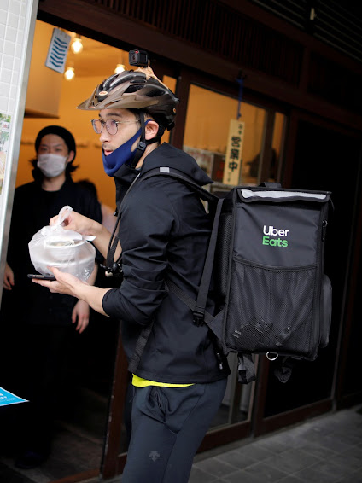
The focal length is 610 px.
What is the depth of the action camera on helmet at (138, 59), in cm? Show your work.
Opposite edges: (128, 58), (148, 58)
Physical size ≈ 6.7 cm
Size in the image = 148 - 128 = 20 px
Depth = focal length * physical size / size in the image = 610 * 6.7 / 20 = 204.3 cm
